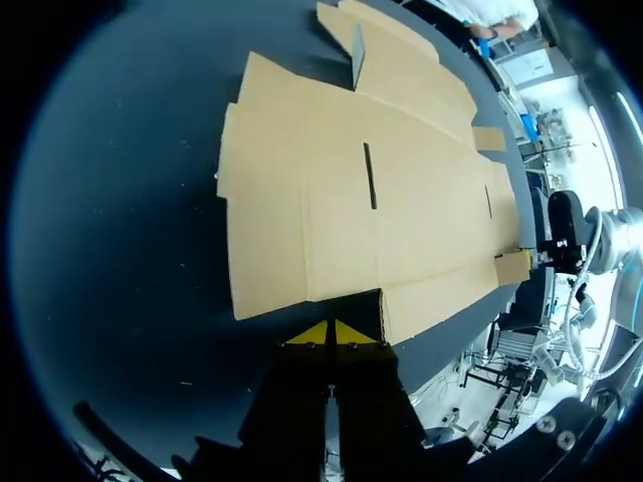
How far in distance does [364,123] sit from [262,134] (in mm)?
69

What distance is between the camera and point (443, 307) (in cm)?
14.9

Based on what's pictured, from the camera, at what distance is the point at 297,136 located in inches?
4.04

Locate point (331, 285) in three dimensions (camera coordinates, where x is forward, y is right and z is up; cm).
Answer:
(10.8, 0.0, -2.0)

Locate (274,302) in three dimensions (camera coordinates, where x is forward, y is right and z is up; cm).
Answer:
(9.5, -2.6, -2.6)

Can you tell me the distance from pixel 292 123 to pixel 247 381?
0.455 feet

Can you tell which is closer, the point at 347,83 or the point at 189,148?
the point at 189,148

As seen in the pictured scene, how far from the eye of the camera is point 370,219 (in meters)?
0.12

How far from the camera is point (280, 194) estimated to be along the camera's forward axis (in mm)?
98

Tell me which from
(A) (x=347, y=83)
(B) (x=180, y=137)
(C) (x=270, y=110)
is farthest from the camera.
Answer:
(A) (x=347, y=83)

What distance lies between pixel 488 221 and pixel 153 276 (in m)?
0.30

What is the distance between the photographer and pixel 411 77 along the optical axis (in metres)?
0.15

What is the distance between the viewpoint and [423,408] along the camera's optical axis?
129.6 centimetres

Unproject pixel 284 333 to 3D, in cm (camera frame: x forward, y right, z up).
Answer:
(9.6, -2.2, -4.2)

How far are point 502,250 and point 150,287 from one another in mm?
356

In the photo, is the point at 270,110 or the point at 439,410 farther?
the point at 439,410

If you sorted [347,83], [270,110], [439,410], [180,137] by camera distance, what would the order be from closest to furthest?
[180,137], [270,110], [347,83], [439,410]

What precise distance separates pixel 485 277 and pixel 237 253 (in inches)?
9.47

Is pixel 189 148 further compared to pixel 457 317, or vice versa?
pixel 457 317

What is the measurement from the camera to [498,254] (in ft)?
0.70

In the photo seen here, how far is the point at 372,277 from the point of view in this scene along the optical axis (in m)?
0.12

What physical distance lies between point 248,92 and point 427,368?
0.767ft

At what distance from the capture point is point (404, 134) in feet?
0.46
